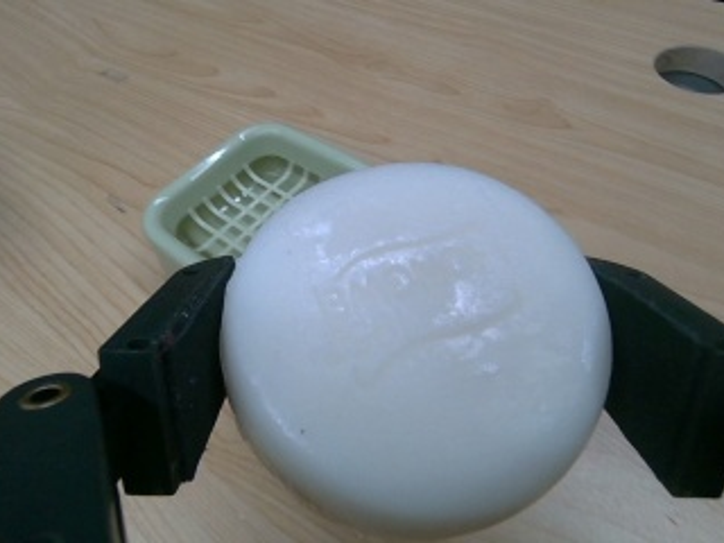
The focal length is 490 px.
Measure the point at column 277, row 437 to the soap located at column 417, row 349, straight line. In m, please. Number only. Answer: 0.024
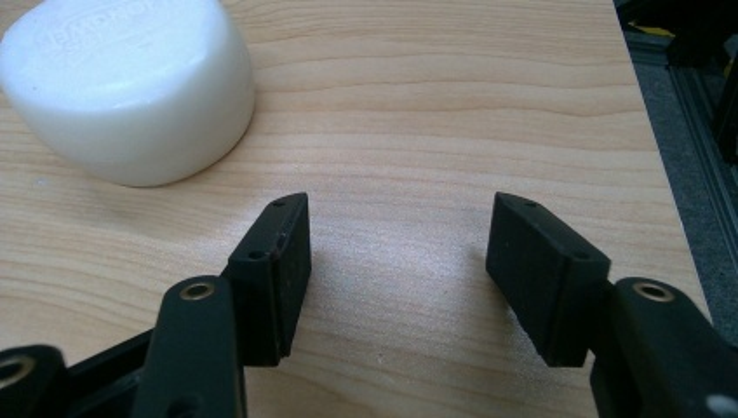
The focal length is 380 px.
Measure the white soap bar located at column 126, row 86 to the point at column 437, row 380, straight line. In m, please. Number only. Answer: 0.109
